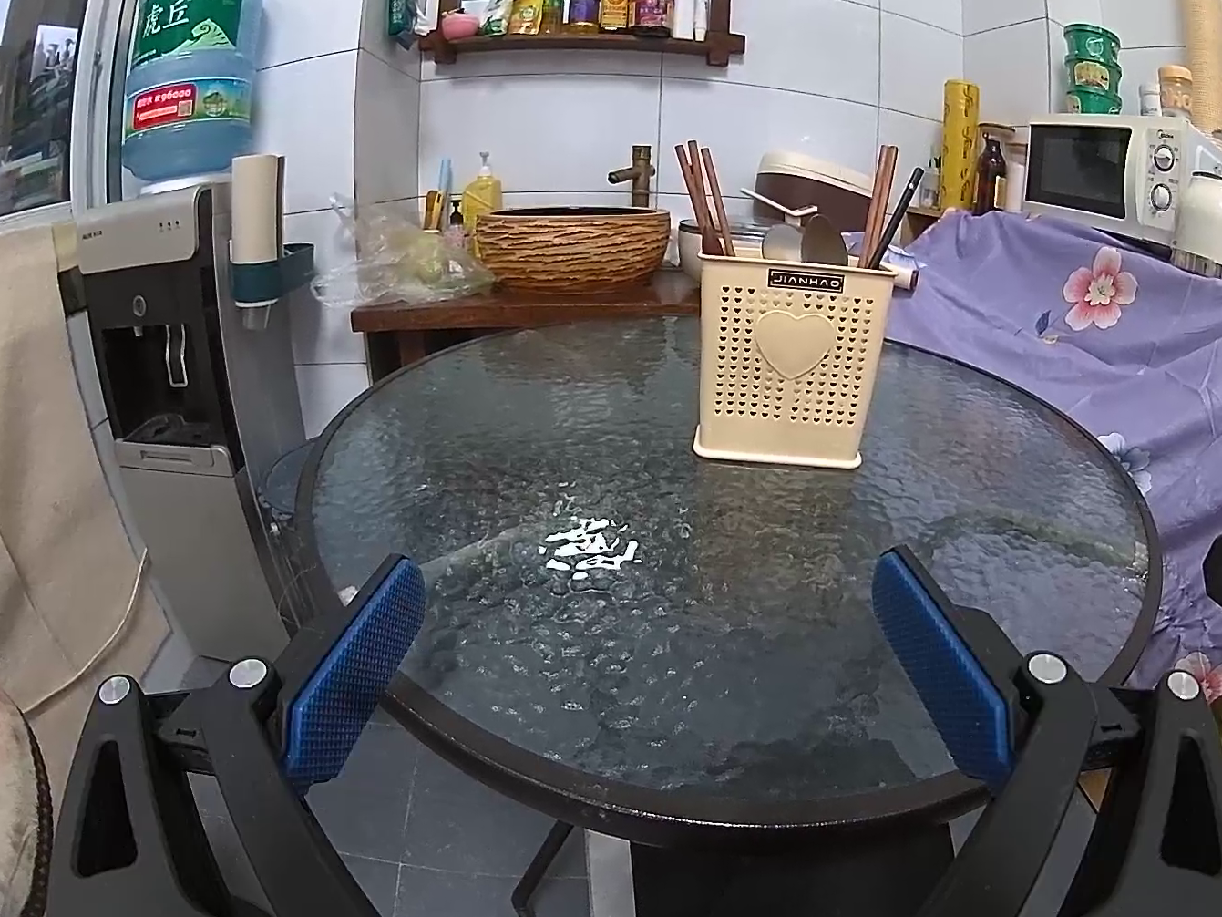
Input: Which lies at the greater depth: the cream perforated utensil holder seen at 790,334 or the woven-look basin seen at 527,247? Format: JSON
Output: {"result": "woven-look basin"}
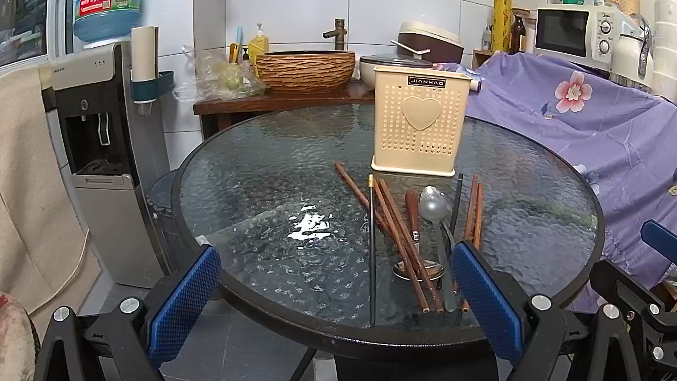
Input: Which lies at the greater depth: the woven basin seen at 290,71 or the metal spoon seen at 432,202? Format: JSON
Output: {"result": "woven basin"}
